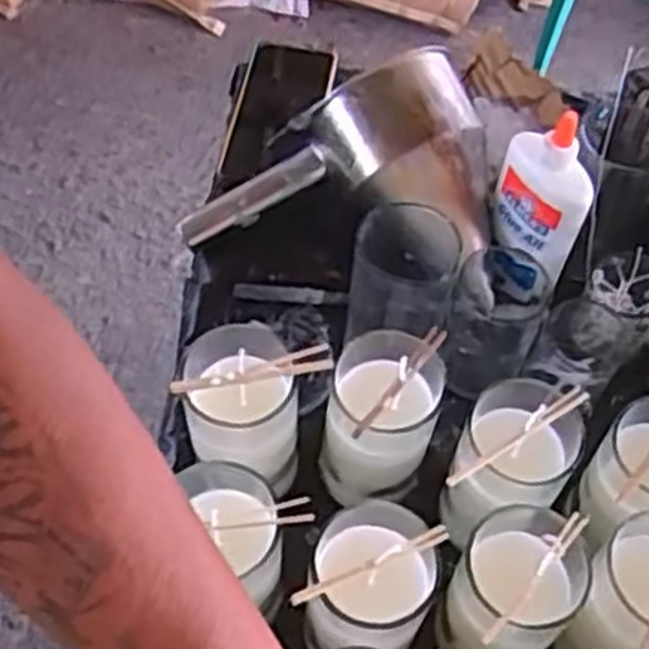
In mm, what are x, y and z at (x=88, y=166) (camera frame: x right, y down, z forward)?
(-399, -268, 1629)

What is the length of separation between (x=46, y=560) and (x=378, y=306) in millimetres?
333

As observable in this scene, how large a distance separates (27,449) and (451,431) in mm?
398

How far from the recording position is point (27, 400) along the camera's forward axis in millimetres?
325

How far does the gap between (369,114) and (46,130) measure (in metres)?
1.132

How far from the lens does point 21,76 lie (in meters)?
1.751

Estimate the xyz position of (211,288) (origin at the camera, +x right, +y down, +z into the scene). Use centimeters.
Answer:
(-8.6, -2.7, 73.1)

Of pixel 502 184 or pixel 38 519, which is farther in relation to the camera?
pixel 502 184

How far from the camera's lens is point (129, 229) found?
1573 millimetres

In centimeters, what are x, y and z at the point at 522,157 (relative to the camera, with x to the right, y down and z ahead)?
(13.7, -11.6, 65.1)

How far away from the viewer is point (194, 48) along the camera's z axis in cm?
176.4

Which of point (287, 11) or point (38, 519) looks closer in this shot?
point (38, 519)

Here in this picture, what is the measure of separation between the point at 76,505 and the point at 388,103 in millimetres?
438

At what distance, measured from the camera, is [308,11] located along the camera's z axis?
1.836 m

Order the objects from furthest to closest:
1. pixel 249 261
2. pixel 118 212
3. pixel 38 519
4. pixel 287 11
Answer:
pixel 287 11, pixel 118 212, pixel 249 261, pixel 38 519

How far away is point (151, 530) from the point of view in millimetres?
341

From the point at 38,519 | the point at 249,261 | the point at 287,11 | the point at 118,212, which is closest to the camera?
the point at 38,519

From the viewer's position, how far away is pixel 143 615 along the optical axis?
1.090ft

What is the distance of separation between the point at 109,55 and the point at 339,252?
3.877ft

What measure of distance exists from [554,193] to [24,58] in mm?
1385

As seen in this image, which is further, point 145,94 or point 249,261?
point 145,94

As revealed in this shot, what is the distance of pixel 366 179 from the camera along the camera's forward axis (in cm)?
70.6

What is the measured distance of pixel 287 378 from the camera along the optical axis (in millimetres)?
574
